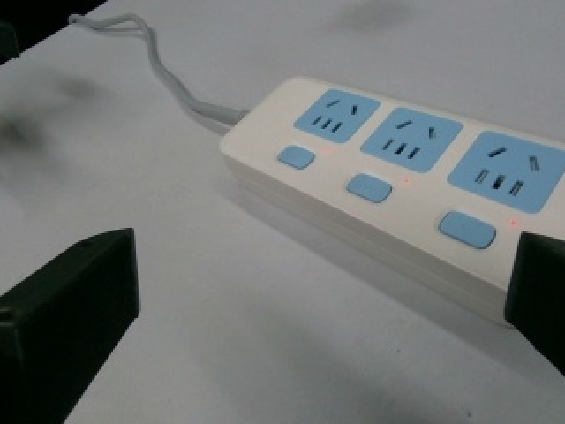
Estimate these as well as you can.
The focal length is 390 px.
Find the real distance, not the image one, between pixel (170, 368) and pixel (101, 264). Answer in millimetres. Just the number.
111
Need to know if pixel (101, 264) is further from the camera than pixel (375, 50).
no
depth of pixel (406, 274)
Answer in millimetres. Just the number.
160
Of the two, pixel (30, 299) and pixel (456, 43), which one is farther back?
pixel (456, 43)
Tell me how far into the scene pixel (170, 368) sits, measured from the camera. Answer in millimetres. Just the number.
169
